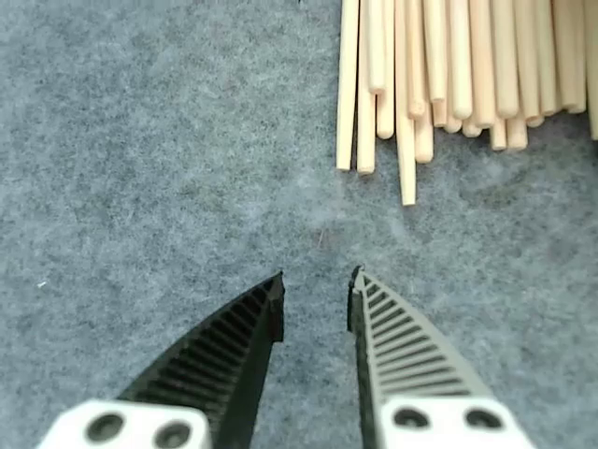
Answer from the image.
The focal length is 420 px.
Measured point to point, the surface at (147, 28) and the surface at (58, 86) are 4.4 cm apart.
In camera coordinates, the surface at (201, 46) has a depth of 16.7 cm.
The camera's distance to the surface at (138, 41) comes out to 17.1 cm.
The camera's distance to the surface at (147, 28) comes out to 17.1 cm.
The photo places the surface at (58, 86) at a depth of 17.4 cm.
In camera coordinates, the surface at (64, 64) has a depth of 17.5 cm.
